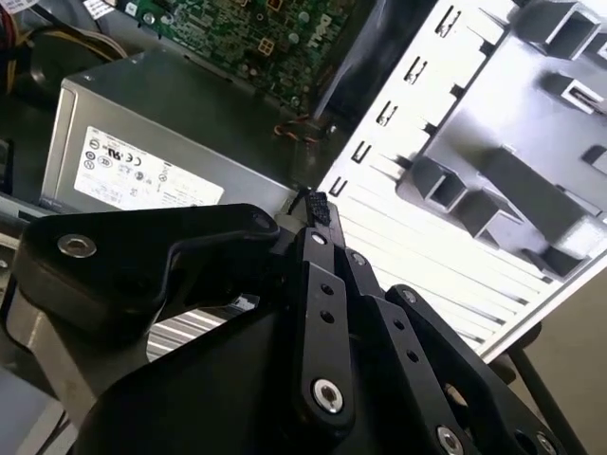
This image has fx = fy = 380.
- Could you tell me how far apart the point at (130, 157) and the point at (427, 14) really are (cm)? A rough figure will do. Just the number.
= 17
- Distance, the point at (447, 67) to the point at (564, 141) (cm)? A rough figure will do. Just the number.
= 14
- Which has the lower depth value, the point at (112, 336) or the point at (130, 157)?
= point at (112, 336)
